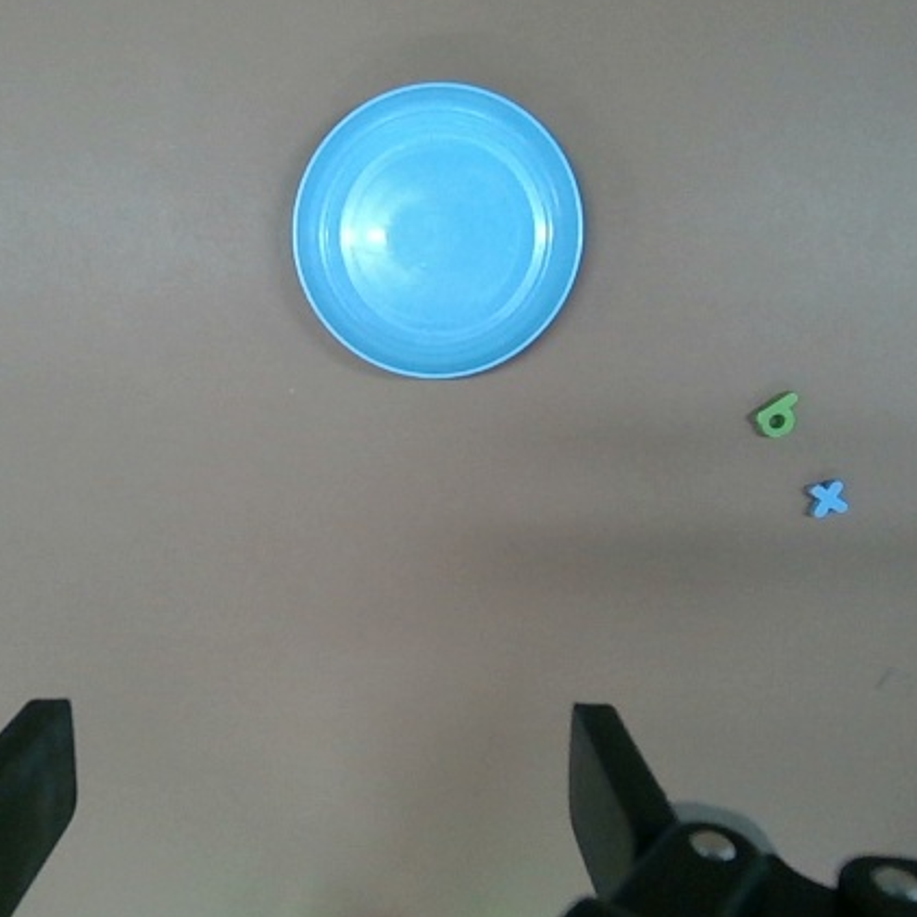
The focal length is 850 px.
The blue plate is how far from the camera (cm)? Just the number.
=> 59.3
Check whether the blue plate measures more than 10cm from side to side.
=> yep
